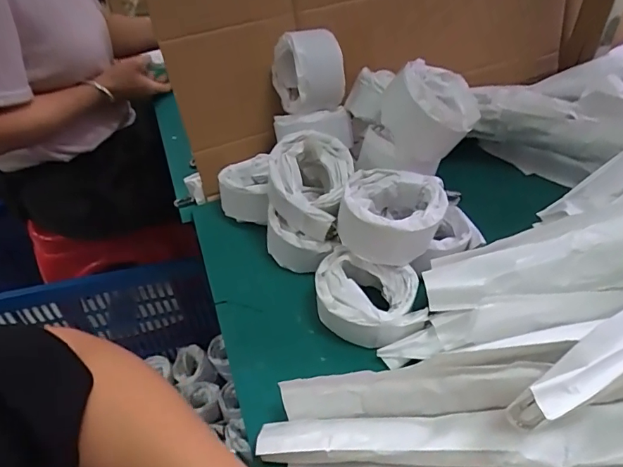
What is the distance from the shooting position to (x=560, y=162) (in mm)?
598

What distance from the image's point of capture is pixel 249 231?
572 millimetres

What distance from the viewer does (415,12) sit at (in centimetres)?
62.8

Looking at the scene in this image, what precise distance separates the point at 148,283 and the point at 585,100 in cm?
88.9

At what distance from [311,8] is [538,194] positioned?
0.382m

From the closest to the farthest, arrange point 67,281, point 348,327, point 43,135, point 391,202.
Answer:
point 348,327, point 391,202, point 43,135, point 67,281

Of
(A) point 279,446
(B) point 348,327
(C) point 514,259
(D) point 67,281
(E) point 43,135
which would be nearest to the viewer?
(A) point 279,446

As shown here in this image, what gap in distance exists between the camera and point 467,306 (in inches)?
15.34

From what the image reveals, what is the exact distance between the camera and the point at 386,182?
1.518 feet

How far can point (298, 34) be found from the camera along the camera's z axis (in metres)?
0.510

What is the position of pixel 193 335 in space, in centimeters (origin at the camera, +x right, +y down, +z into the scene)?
(-30.5, 26.4, 118.4)

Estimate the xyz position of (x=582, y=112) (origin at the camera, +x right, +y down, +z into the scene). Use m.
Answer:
(0.322, -0.144, 0.546)

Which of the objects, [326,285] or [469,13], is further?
[469,13]

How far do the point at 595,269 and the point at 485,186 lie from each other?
0.290 meters

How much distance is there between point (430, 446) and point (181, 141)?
2.667 ft

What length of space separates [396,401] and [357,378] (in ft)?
0.122

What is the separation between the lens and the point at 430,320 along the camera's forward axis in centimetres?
41.4

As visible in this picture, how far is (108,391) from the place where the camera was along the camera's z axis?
301 mm

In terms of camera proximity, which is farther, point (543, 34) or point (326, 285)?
point (543, 34)

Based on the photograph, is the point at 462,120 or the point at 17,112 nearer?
the point at 462,120

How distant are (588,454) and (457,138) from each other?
0.968ft

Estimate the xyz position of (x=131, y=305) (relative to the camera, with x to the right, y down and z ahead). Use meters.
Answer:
(-0.424, 0.170, 1.079)

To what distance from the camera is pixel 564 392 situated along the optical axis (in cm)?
27.1
